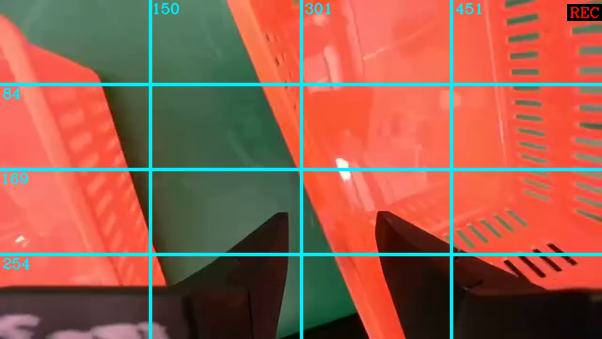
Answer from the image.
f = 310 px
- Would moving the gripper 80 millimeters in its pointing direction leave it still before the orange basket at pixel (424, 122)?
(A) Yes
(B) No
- B
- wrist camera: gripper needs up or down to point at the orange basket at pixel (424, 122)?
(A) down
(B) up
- B
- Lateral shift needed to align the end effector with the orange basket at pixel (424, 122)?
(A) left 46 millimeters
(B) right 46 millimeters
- B
